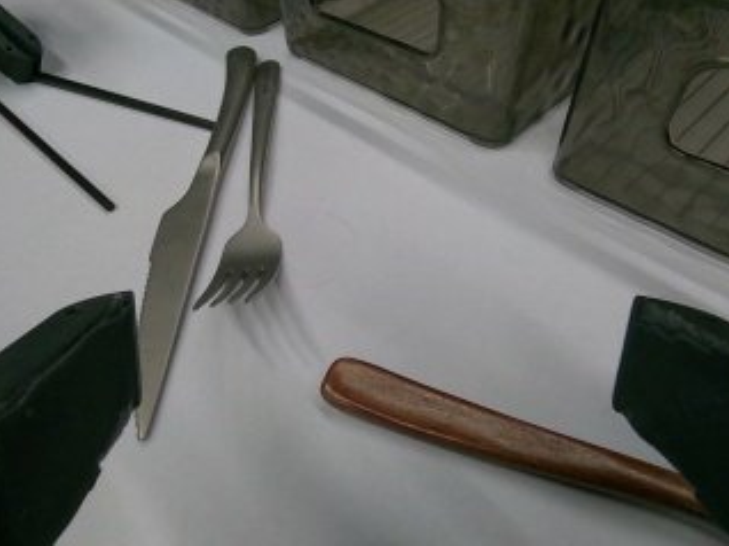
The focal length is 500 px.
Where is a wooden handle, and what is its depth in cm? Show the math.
Pixel: (505, 437)
Edge pixels: (506, 464), (522, 421)
Span in the image = √((522 − 506)² + (464 − 421)²) = 46 px
True span ≈ 1.2 cm
Depth = focal length × true span ÷ span in the image = 500 × 1.2 ÷ 46 = 13.0 cm
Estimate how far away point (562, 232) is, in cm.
18.1
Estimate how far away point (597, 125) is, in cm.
17.5
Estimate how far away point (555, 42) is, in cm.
19.8
